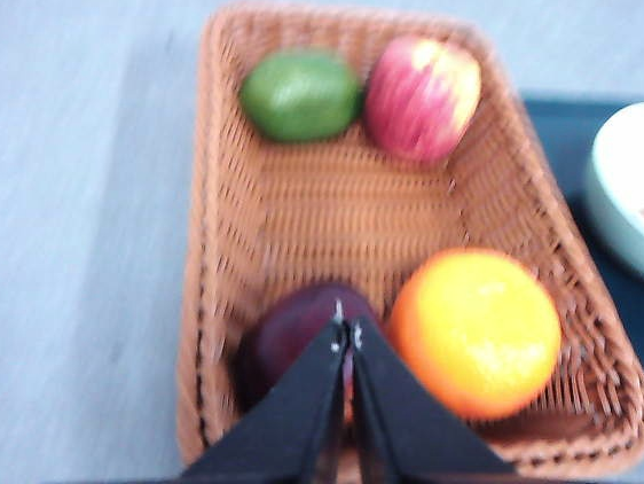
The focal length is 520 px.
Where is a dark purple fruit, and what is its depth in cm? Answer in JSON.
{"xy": [285, 336], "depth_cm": 21.0}
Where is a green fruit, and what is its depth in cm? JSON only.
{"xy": [300, 95], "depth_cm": 31.4}
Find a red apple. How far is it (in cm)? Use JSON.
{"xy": [423, 98], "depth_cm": 30.8}
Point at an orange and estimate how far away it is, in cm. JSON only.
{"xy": [477, 332], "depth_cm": 22.5}
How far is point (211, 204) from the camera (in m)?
0.247
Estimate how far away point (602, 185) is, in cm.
31.9
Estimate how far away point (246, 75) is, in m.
0.323
